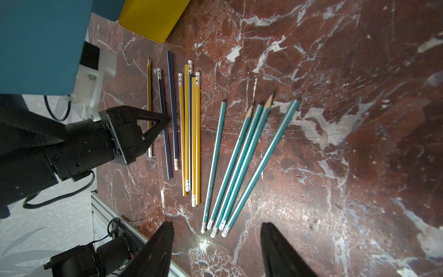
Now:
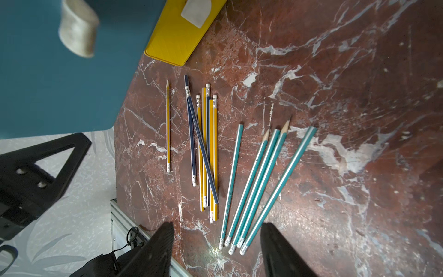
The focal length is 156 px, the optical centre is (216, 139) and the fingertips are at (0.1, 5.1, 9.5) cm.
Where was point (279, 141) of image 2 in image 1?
[262, 117]
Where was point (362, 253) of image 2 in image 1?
[340, 225]
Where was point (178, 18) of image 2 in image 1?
out of view
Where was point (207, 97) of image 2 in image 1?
[189, 75]
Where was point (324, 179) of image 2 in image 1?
[305, 154]
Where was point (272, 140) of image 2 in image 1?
[254, 116]
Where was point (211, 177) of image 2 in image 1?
[193, 160]
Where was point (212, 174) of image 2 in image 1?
[194, 156]
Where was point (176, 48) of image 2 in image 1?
[156, 23]
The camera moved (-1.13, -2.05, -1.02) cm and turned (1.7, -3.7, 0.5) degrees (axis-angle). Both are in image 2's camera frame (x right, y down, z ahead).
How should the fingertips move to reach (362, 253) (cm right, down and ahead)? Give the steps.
Match in image 1: (340, 225)
Lens distortion: small, but non-square pixels can throw off triangulation
Depth by eye ≈ 14.4 cm
Right of the camera ≈ 13.6 cm
Down from the camera ≈ 9.8 cm
From the fingertips = (right, down, depth) - fingertips = (13.6, 9.8, 14.4) - (0.1, 5.1, 9.5) = (13.5, 4.7, 4.9) cm
Between the fingers? no
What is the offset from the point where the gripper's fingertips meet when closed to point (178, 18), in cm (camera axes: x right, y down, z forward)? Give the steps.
Match in image 1: out of view, so can't triangulate
Depth by eye ≈ 21.0 cm
Right of the camera ≈ -5.0 cm
Down from the camera ≈ -15.2 cm
From the fingertips = (right, down, depth) - fingertips = (-5.0, -15.2, 21.0) - (0.1, 5.1, 9.5) = (-5.1, -20.3, 11.5) cm
Between the fingers? no
